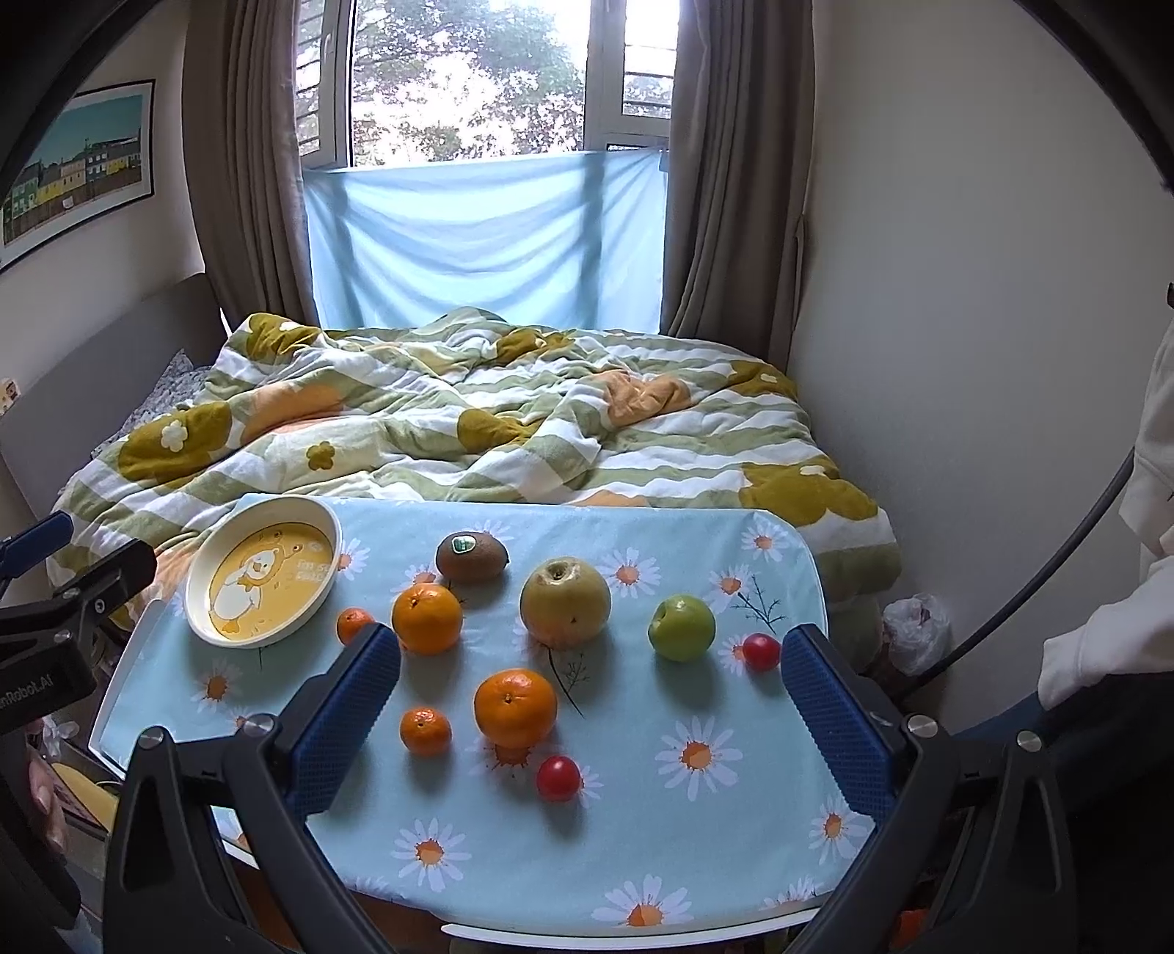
Compute the real length of the kiwi at (472, 558). Answer: 6.8 centimeters
Looking at the yellowish apple at (564, 602), how wide is it? Answer: 7.1 centimeters
How far should the jaws open to grab the kiwi at (472, 558)? Answer: 4.8 centimeters
Tell me the distance between the camera and the tabletop at (734, 808). Answer: 25.4 centimeters
What's the camera depth reading for the green apple at (682, 627)? Answer: 32.8 centimeters
Need the farther of the plate at (263, 580) and the big orange at (428, 616) from the camera. Answer: The plate
